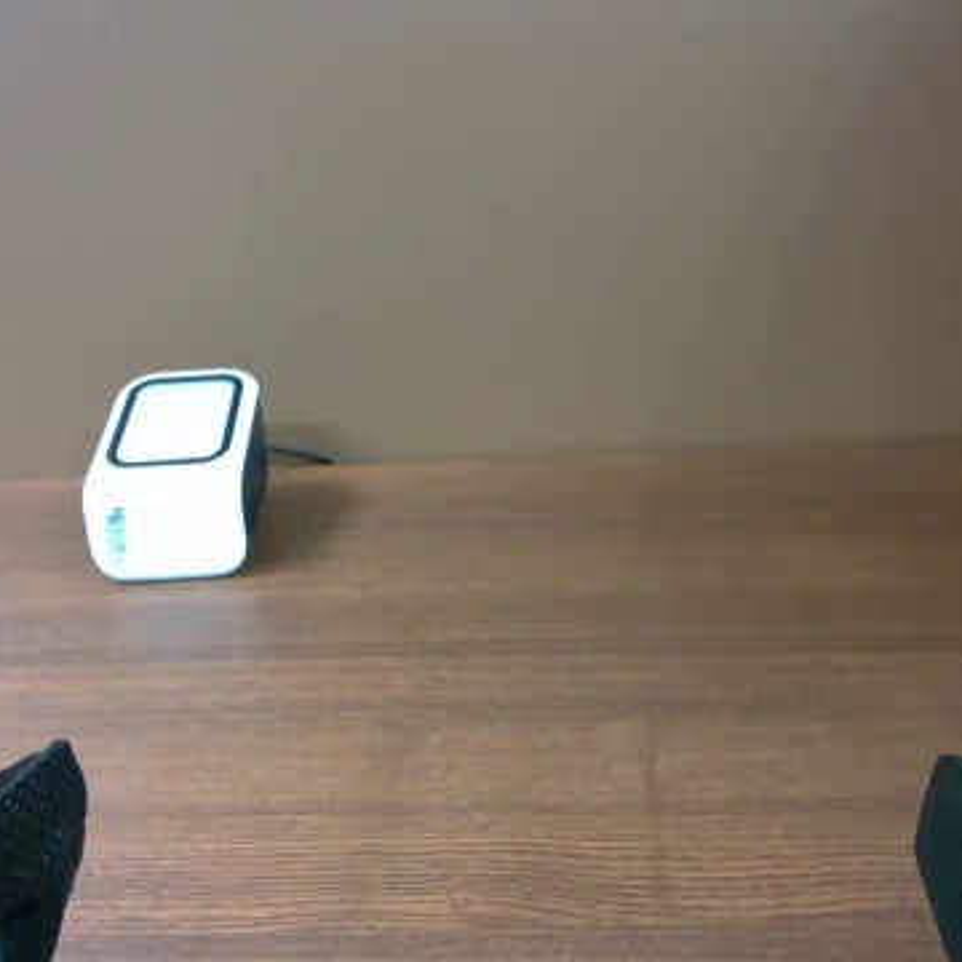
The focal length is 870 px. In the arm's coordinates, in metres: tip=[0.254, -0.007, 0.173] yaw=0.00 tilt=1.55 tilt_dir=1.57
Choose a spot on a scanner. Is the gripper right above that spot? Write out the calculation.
Scanner: at (177, 479)
Going straight down, the gripper lands: below the image
Gap right in the image ≈ -0.187 m
Gap up in the image ≈ 0.360 m
Image right, in the arm's axes = (cos(yaw), sin(yaw)) = (cos(0.00), sin(0.00)) = (1.000, 0.000)
Image up, in the arm's axes = (-sin(yaw), cos(yaw)) = (0.000, 1.000)
Move = gap right * image right + gap up * image up = -0.187 * (1.000, 0.000) + 0.360 * (0.000, 1.000) = (-0.187, 0.360) m
Target = tip + move = (0.254, -0.007) + (-0.187, 0.360) = (0.067, 0.353) m
Distance to move = sqrt((-0.187)^2 + 0.360^2) = 0.406 m
Lined up (within 0.02 m)? 0.406 >= 0.02, so no
